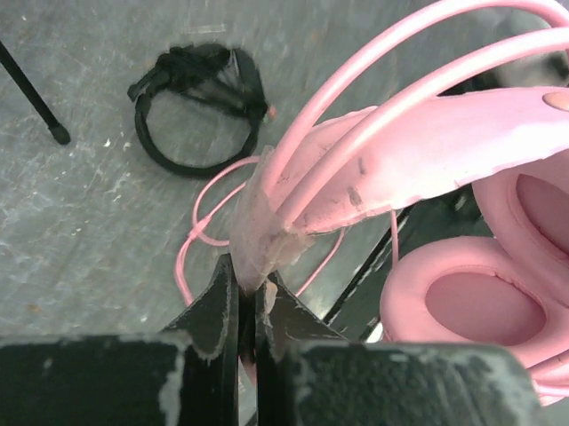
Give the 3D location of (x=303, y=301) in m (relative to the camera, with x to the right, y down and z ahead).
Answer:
(0.022, 0.107, 0.469)

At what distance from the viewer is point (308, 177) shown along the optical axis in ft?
0.319

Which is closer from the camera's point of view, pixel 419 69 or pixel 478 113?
pixel 478 113

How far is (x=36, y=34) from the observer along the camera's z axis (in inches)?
19.93

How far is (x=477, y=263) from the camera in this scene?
0.216 meters

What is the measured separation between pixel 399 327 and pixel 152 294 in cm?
31.0

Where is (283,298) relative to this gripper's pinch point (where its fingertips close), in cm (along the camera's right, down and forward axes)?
(1.3, 0.3, -5.0)

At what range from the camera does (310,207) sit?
0.342 feet

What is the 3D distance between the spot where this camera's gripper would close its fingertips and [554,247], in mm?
142

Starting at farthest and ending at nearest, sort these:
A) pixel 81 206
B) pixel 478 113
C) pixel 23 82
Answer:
pixel 81 206 → pixel 23 82 → pixel 478 113

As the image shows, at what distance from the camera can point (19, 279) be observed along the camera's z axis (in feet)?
1.334

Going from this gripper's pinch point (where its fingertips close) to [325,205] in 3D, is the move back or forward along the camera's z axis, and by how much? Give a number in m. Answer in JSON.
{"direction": "back", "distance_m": 0.045}

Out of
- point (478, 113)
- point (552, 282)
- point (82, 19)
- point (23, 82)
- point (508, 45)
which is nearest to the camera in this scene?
point (508, 45)

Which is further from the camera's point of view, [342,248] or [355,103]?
[355,103]

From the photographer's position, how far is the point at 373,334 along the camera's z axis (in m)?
0.473

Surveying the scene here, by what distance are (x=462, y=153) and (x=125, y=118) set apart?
479 millimetres

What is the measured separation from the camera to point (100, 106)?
1.616ft

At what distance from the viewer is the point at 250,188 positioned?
0.367 ft

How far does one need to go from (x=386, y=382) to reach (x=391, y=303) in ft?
0.658

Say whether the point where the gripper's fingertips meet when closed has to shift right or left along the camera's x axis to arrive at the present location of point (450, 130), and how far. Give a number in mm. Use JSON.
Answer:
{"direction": "right", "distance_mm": 60}

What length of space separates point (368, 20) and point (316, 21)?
0.091 meters

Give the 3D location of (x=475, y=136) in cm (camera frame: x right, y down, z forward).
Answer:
(5.2, -2.1, 10.9)

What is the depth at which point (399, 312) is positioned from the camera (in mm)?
217

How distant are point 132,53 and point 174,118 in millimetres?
120

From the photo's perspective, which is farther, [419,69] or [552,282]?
[419,69]

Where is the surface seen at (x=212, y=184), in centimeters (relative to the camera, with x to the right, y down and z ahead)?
(-9.4, -3.7, 49.0)

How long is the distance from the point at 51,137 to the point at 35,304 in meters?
0.210
